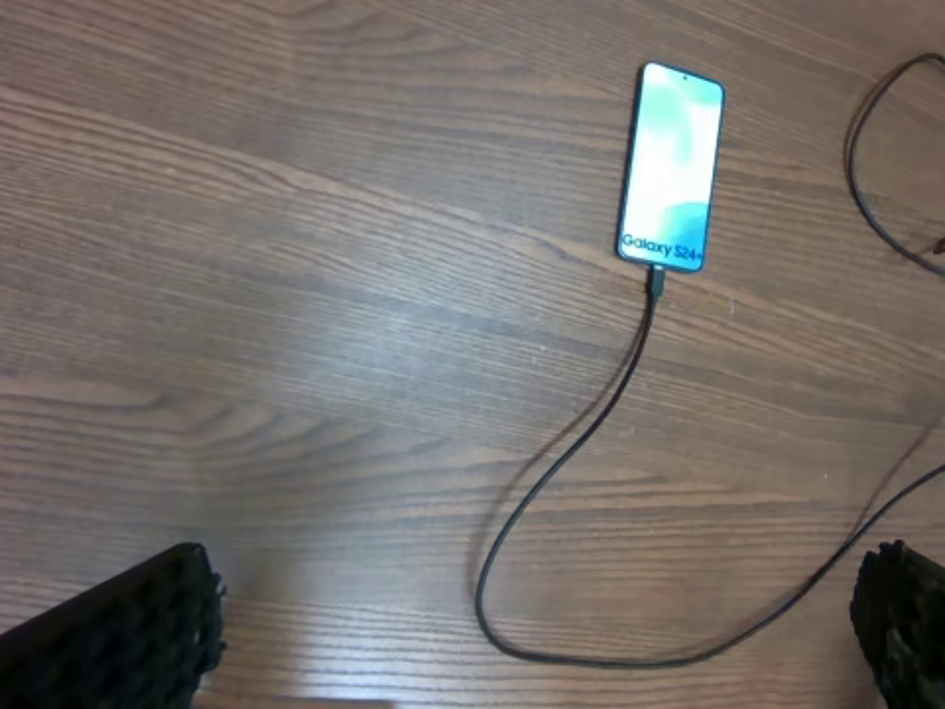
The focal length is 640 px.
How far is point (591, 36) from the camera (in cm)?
48.8
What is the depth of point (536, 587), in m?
0.475
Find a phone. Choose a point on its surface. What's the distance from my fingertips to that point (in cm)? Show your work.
Where the fingertips would meet: at (518, 582), depth ≈ 9.5 cm
Phone: at (666, 215), depth ≈ 49.8 cm
Forward = object depth - fingertip depth = 49.8 - 9.5 = 40.3 cm
Right of the fingertips ≈ 11.1 cm
Down from the fingertips ≈ -14.3 cm
Distance = sqrt(forward^2 + right^2 + down^2) = sqrt(40.3^2 + 11.1^2 + (-14.3)^2) = 44.2 cm
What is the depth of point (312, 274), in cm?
42.5
